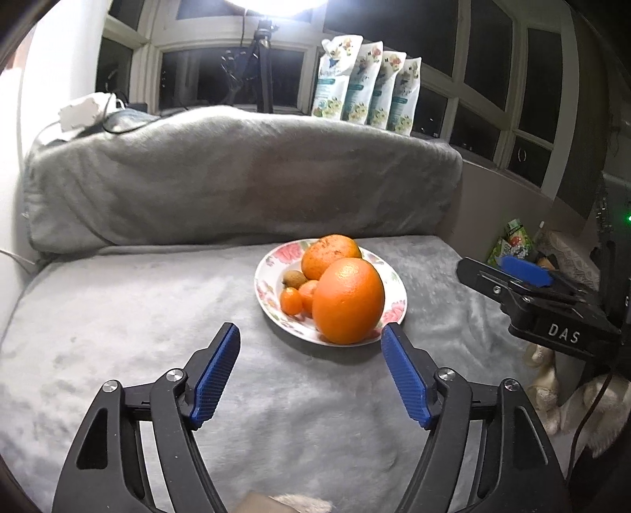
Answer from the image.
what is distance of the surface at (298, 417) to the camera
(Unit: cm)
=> 17.2 cm.
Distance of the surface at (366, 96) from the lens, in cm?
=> 44.0 cm.
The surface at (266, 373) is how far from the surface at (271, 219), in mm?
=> 230 mm.
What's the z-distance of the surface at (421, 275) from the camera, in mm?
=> 360 mm.
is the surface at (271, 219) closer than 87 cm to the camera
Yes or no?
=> Yes.
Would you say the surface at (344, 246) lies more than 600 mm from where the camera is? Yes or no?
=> No.
